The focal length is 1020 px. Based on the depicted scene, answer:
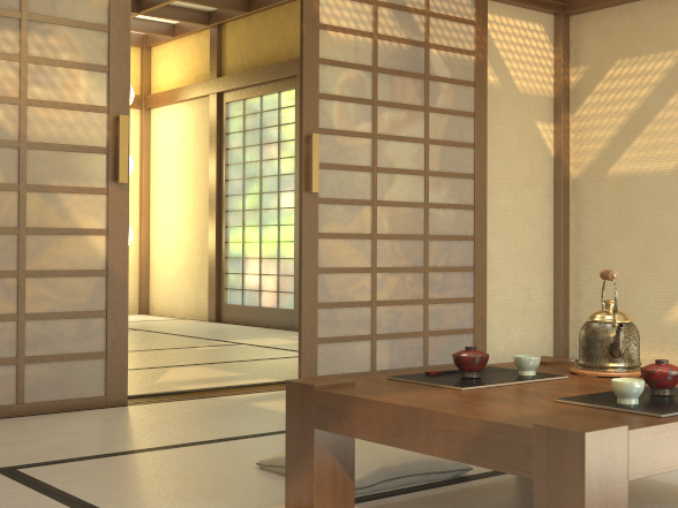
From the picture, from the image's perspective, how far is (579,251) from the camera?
6467 mm

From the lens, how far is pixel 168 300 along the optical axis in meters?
10.9

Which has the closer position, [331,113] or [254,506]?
[254,506]

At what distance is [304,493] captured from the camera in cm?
262

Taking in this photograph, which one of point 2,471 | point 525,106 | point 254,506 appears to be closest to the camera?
point 254,506

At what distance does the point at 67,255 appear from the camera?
4.49 meters

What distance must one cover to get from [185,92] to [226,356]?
4.48m

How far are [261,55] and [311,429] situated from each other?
7.26 m

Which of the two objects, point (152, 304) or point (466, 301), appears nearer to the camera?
point (466, 301)

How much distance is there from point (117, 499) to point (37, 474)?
0.46m

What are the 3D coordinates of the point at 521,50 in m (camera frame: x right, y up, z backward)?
(1.14, 1.28, -6.32)

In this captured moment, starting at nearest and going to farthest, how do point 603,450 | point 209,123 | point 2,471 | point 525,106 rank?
1. point 603,450
2. point 2,471
3. point 525,106
4. point 209,123

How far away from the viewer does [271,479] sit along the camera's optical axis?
3099 mm

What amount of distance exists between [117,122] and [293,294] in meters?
4.58

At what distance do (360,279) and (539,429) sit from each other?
3.48 m

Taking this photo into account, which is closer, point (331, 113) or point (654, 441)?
point (654, 441)

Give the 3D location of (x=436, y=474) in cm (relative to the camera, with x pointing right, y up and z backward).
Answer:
(29, -66, -307)

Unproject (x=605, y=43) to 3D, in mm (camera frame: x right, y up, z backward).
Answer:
(1672, 1323, -6294)

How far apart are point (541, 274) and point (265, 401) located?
95.7 inches

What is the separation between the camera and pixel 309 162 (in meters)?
5.23

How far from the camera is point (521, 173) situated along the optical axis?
6327 mm

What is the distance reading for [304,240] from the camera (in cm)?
522

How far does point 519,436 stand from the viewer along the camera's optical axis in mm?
2021
